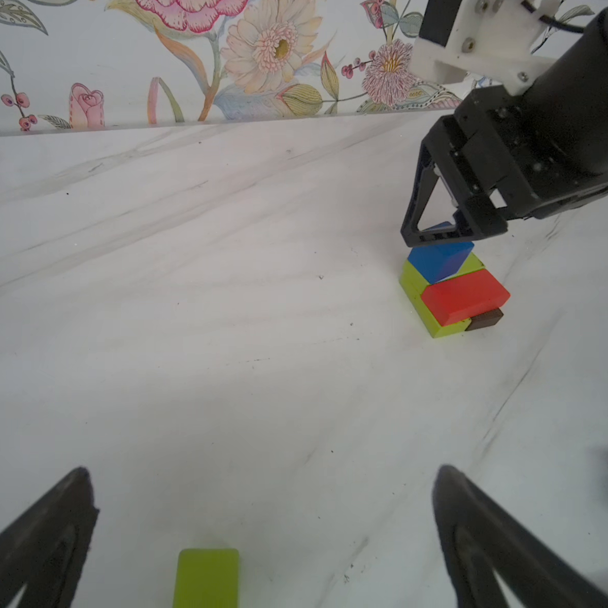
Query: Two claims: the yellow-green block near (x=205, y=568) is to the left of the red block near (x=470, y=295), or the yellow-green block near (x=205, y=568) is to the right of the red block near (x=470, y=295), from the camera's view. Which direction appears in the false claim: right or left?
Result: right
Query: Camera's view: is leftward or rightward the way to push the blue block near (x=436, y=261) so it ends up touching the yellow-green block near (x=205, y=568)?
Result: leftward
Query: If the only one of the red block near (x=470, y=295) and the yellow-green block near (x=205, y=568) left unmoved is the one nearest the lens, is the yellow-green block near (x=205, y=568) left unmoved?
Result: yes
